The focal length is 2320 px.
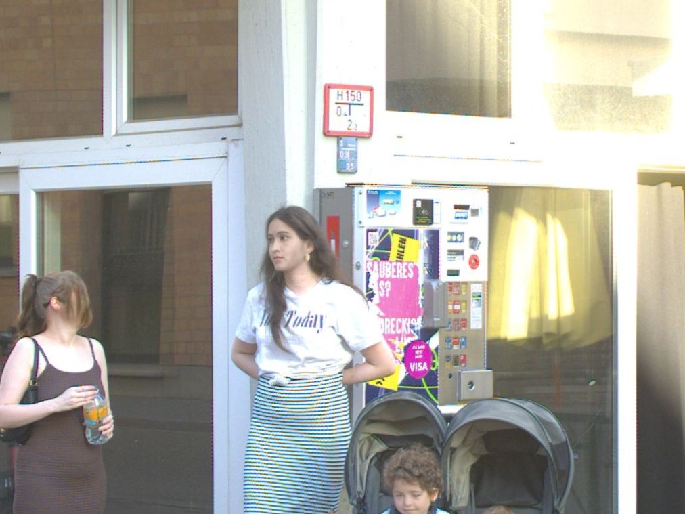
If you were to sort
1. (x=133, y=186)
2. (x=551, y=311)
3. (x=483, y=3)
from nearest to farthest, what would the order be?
(x=133, y=186) < (x=551, y=311) < (x=483, y=3)

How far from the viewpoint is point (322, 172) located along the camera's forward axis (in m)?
8.99

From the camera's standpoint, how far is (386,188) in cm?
912

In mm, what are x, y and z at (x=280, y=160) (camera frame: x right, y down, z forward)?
(-241, -376, 9069)

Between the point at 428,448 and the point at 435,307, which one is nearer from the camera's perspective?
the point at 428,448

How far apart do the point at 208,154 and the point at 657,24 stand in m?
19.2

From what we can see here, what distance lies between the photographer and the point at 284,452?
330 inches

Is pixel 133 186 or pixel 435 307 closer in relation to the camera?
pixel 435 307

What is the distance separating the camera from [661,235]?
10.6 metres

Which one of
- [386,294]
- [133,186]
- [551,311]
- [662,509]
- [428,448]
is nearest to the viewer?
[428,448]

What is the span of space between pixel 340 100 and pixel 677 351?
2531 millimetres

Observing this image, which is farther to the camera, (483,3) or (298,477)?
(483,3)

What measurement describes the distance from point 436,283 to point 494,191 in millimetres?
880

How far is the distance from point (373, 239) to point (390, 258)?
94mm

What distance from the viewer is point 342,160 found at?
8954mm

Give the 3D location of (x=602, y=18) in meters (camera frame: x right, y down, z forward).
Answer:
(3.07, -2.80, 27.35)

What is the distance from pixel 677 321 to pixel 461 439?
2.98 meters

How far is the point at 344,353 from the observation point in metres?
8.38

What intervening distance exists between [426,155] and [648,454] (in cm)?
184

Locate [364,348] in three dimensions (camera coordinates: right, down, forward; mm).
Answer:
(80, 329, 8385)

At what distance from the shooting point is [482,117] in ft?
31.9

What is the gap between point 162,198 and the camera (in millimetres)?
9733

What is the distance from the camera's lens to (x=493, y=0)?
26526mm
